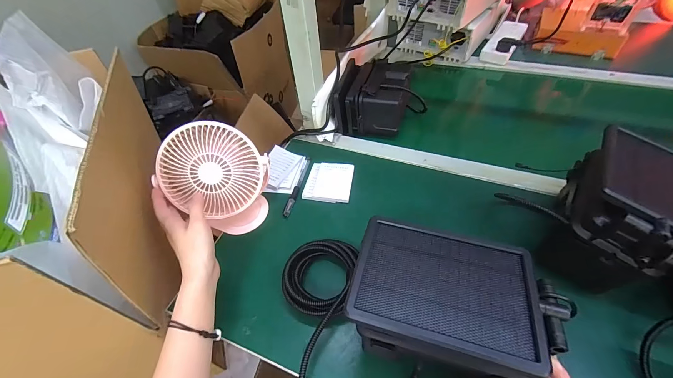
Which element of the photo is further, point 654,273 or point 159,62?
point 159,62

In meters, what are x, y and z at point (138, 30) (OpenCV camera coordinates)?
(-0.974, -0.781, 1.424)

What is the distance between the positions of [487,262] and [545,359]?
0.088m

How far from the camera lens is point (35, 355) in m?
0.550

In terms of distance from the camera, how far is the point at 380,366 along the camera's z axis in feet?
1.166

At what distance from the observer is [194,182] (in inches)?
17.21

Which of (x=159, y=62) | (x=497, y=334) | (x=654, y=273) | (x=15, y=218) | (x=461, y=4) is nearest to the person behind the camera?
(x=497, y=334)

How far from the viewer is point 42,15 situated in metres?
1.185

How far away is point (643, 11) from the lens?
1.011m

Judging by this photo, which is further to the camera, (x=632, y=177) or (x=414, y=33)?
(x=414, y=33)

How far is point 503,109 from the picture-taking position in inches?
59.15

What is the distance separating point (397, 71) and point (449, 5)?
0.784 ft

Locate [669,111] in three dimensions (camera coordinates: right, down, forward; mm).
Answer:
(1137, -265, 990)

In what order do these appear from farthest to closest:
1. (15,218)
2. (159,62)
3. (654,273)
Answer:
(159,62)
(15,218)
(654,273)

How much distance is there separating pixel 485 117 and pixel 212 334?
1.684 metres

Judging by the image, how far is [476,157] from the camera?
1.695m

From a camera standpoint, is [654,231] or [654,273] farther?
[654,273]

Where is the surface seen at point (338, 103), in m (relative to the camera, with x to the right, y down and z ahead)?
(0.004, -0.174, 0.589)

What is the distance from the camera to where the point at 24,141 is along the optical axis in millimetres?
338

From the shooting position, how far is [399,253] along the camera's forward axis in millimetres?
298

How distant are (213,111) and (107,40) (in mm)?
729

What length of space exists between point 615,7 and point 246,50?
1.319 metres

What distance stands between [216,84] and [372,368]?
4.342 ft
